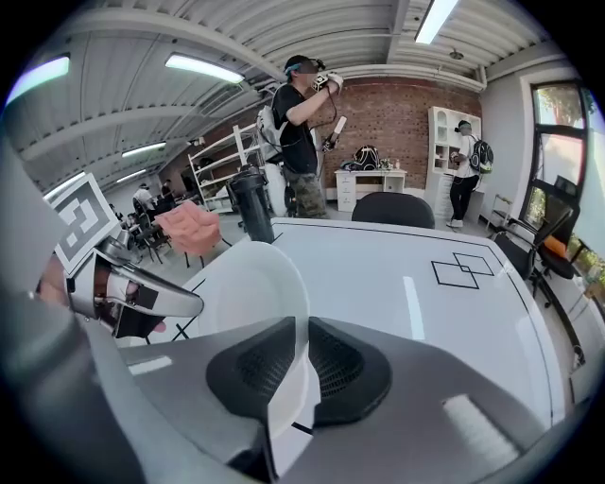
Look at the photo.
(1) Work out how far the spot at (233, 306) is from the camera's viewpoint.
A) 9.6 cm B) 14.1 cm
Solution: B
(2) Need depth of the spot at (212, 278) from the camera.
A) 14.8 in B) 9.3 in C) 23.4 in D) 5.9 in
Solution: D
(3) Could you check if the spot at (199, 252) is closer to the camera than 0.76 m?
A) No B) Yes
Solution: A
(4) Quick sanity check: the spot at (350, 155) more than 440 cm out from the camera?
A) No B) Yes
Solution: A
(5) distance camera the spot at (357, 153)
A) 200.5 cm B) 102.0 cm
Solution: A
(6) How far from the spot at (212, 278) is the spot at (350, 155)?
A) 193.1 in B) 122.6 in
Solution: B
